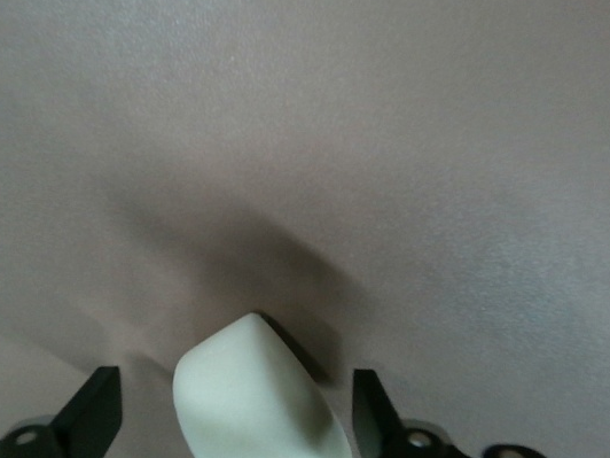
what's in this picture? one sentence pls A smooth, off-white object with rounded edges sits between two black gripper fingers at the bottom of the frame, against a plain greyish-beige surface.
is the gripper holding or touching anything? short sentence It doesn't look like it's gripping anything, though a pale rounded object is between its fingers.
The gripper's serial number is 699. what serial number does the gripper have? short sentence The gripper's serial number is 699.
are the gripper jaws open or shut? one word Open
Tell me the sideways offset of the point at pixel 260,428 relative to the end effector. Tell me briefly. My estimate is 0.4 in to the right.
